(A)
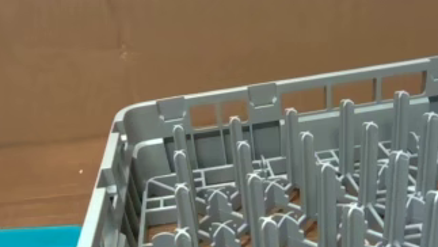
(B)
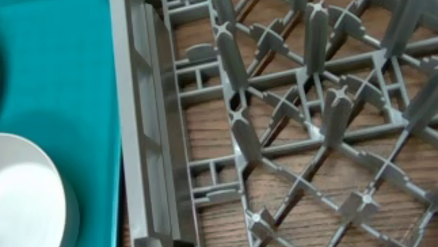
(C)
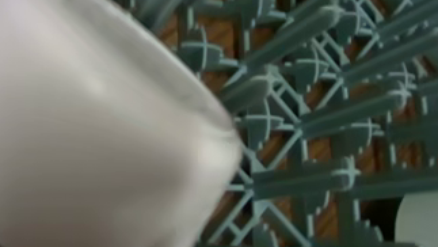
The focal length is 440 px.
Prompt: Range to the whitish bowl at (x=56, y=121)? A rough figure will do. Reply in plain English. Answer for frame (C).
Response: Its depth is about 11 centimetres.

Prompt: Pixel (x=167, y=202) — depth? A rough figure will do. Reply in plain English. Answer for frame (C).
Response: It's roughly 13 centimetres from the lens.

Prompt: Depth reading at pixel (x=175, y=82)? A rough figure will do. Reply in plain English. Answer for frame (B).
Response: About 33 centimetres.

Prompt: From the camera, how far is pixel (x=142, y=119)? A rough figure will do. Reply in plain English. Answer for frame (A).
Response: Somewhere near 45 centimetres.

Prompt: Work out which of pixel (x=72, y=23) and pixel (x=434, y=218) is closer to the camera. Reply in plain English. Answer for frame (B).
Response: The closer one is pixel (x=434, y=218).

